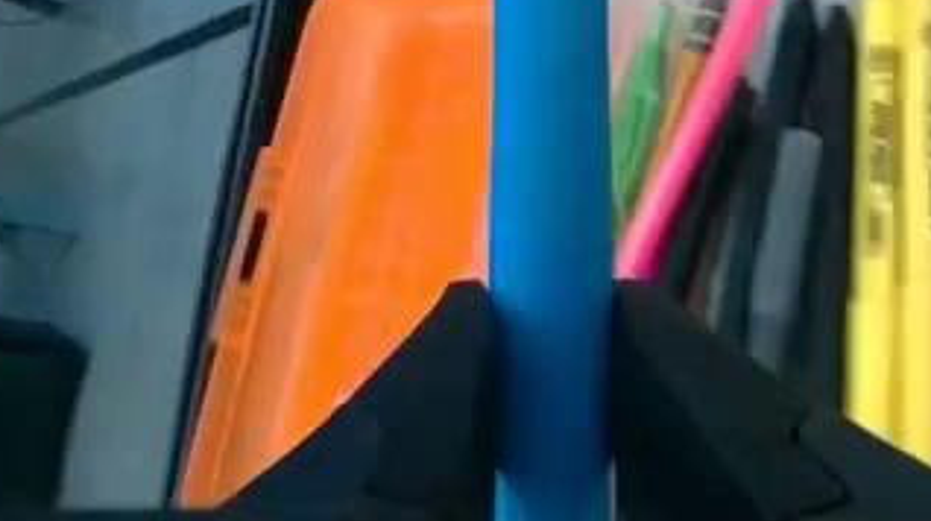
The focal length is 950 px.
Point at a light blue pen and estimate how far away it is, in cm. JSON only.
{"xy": [551, 235], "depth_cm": 9.4}
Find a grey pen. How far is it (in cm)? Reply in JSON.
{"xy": [800, 147], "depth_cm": 20.9}
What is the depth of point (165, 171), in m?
2.482
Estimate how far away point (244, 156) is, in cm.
40.2
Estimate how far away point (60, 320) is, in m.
2.758
